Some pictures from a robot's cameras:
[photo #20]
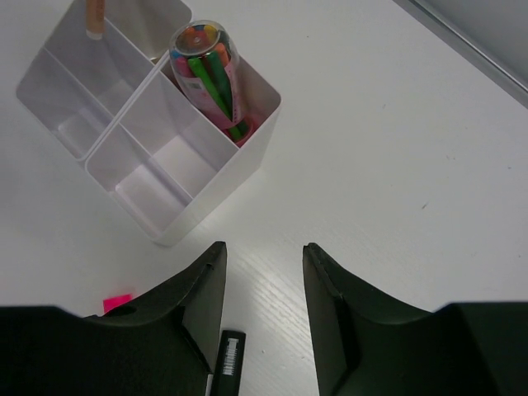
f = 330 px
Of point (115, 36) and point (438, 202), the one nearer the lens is point (115, 36).
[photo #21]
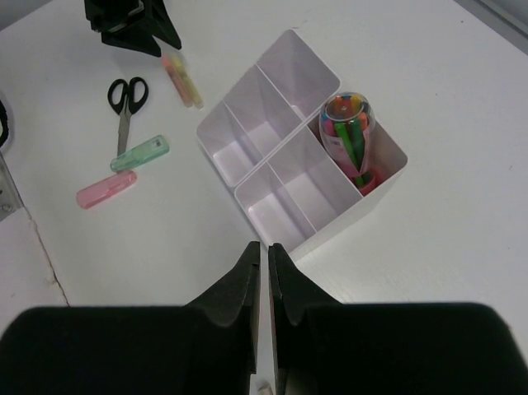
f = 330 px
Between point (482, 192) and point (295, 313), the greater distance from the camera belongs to point (482, 192).
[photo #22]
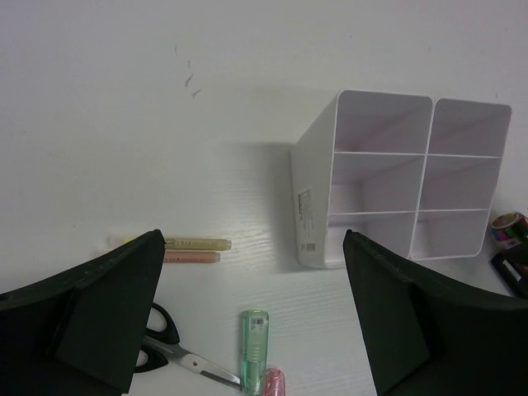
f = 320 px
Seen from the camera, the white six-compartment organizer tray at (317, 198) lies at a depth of 30.3 cm.
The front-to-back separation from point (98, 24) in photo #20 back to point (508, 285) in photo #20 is 10.6 cm.
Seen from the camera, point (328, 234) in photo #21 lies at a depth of 35.6 cm.
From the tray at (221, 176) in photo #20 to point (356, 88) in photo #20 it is 24.3 cm.
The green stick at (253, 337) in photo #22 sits 32.3 cm from the camera.
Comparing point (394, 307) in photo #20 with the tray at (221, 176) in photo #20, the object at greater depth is the tray at (221, 176) in photo #20.
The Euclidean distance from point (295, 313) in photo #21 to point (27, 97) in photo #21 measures 63.5 cm.
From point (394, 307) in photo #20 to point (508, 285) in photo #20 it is 39.3 cm.
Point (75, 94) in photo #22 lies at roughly 33.3 cm from the camera.
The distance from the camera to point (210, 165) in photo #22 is 35.9 cm.
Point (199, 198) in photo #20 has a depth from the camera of 26.9 cm.
